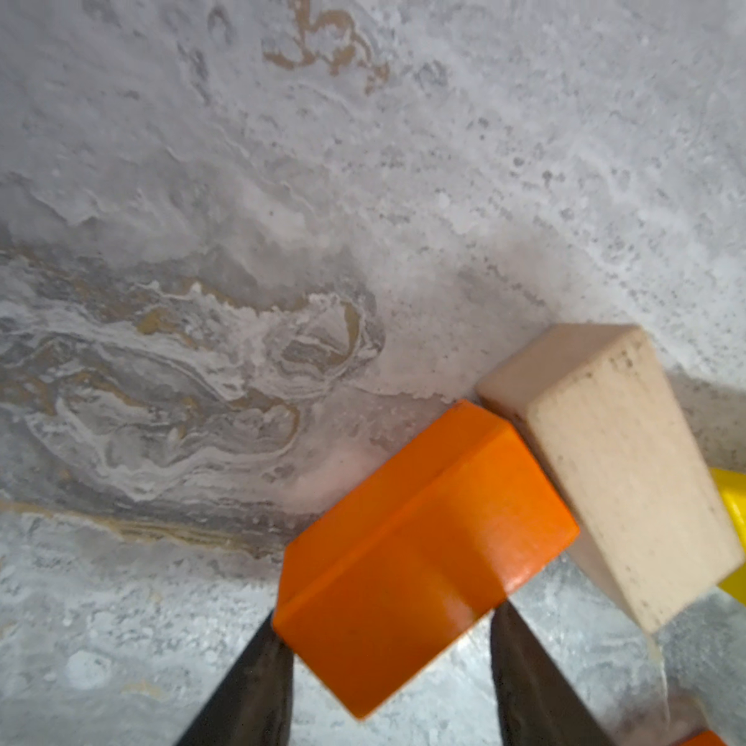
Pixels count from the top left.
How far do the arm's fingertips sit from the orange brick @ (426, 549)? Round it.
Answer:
3 cm.
